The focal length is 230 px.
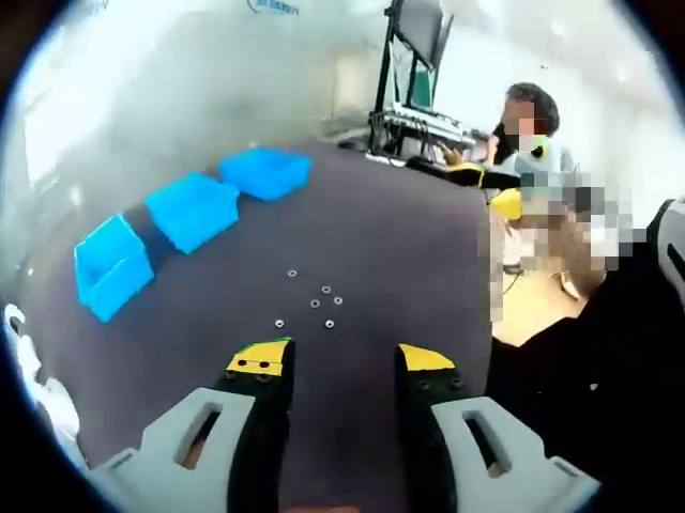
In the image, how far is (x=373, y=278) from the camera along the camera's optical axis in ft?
0.89

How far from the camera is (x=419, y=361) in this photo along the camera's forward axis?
3.50 inches

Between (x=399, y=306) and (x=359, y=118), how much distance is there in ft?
4.19

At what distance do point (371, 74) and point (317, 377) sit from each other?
4.867 ft

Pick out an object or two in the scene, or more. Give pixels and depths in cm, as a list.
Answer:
- table (407, 257): 30.8 cm

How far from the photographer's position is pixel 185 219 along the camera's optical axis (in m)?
0.24

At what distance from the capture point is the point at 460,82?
2.20 m

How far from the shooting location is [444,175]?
0.58 meters

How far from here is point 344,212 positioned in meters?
0.38

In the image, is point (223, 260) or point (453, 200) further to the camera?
point (453, 200)

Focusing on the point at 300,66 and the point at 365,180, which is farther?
the point at 300,66

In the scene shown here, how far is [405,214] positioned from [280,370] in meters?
0.36

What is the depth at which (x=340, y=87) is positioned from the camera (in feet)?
2.96

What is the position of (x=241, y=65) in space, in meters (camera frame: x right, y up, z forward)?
(-0.305, 0.517, 0.435)

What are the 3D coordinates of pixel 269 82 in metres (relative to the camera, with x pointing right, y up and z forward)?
(-0.257, 0.534, 0.561)

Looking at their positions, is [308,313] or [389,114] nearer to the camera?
[308,313]

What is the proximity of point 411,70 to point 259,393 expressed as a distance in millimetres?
1562

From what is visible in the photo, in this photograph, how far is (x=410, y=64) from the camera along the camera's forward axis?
1.03 metres
